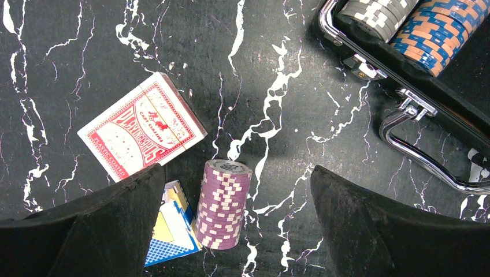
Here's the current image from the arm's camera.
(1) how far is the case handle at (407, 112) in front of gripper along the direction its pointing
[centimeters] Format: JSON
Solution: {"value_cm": 5.2}
